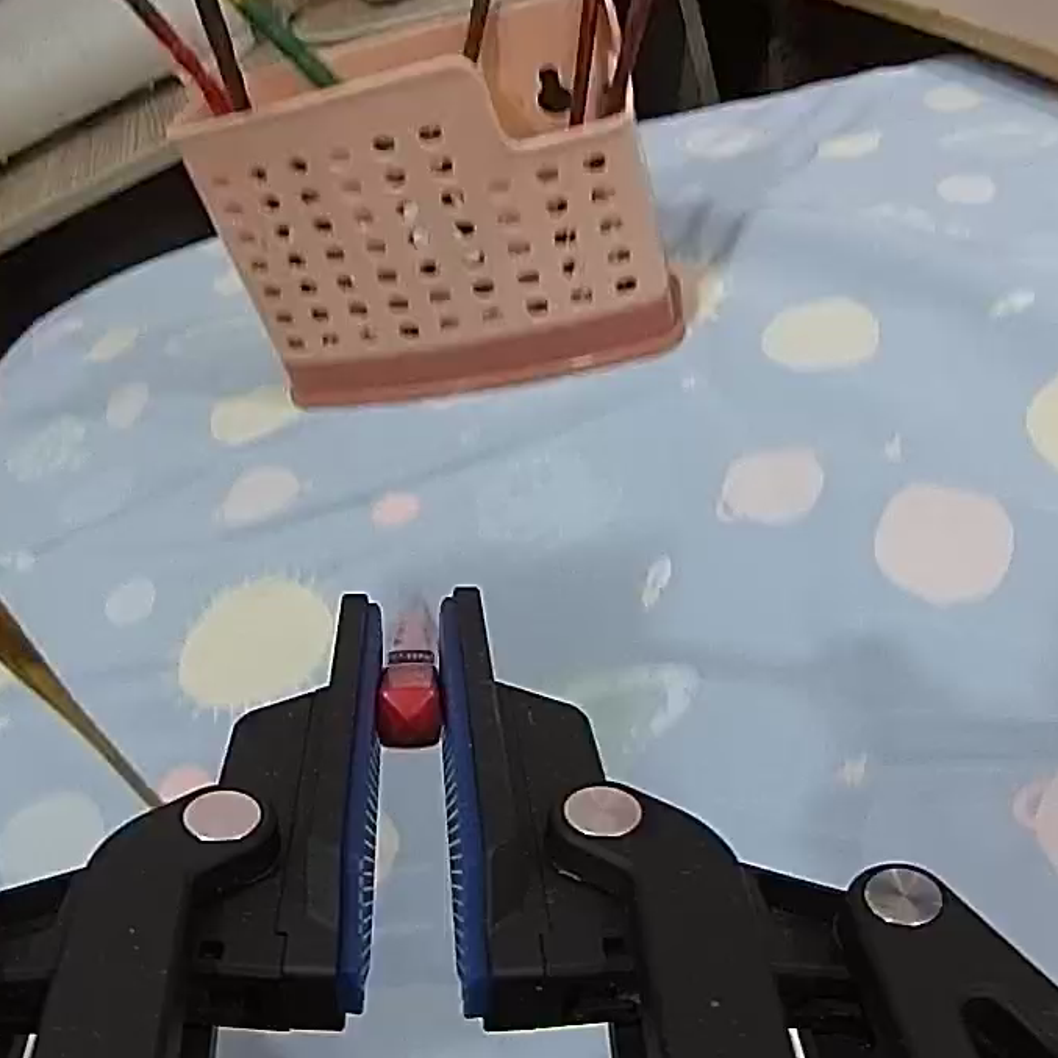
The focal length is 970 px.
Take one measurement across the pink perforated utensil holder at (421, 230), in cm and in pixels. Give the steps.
Real size ≈ 16.1 cm
Edge pixels: (386, 33), (462, 389)
Apparent size = sqrt((462 - 386)^2 + (389 - 33)^2) = 364 px
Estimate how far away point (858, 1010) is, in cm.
5.8
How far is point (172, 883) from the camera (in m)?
0.068
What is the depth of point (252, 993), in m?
0.064
